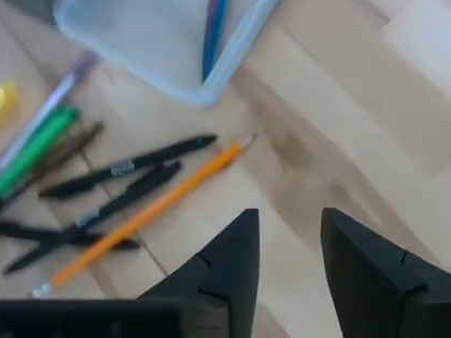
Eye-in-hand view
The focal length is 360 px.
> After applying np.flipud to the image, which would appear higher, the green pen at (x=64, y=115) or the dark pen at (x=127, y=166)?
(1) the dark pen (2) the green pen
(1)
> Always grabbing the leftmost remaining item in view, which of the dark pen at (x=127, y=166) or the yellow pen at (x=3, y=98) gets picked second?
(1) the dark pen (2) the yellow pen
(1)
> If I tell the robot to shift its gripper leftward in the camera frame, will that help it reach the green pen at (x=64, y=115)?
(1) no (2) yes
(2)
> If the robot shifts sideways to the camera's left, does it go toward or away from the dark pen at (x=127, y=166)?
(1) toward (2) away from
(1)
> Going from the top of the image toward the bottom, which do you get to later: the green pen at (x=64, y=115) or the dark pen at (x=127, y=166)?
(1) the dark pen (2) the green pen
(1)
